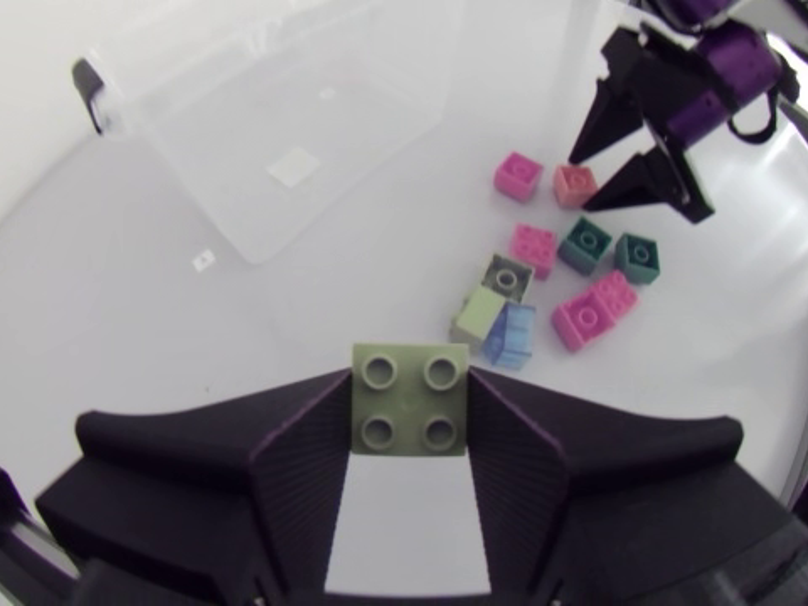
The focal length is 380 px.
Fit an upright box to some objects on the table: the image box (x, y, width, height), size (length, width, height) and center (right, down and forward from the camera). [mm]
- pink toy block: [552, 290, 64, 62], [37, 31, 22], [119, 15, 239] mm
- pink toy block: [510, 224, 47, 55], [33, 33, 22], [93, -36, 264] mm
- pink toy block: [495, 152, 49, 50], [39, 33, 22], [96, -102, 295] mm

